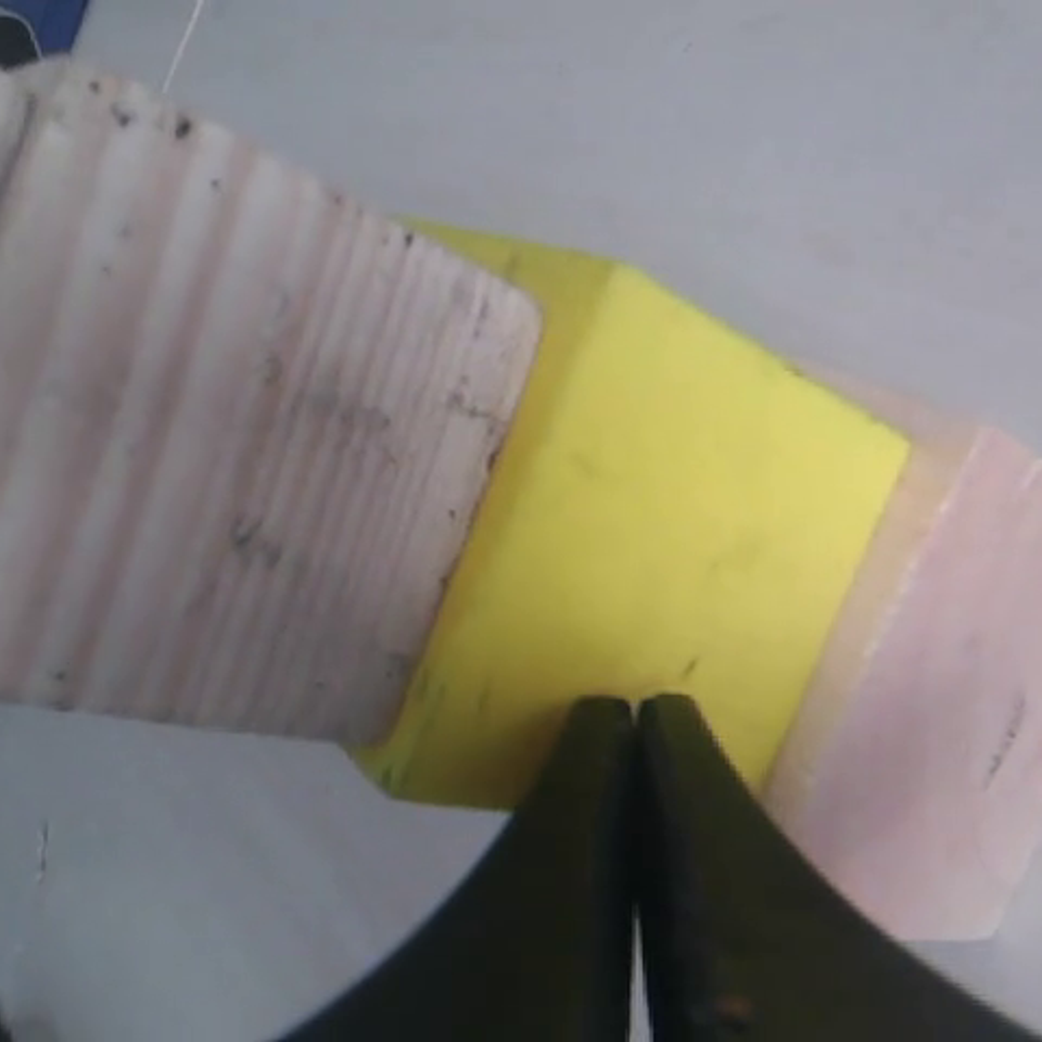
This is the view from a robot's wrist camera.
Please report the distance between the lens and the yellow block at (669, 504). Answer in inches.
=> about 4.7 inches
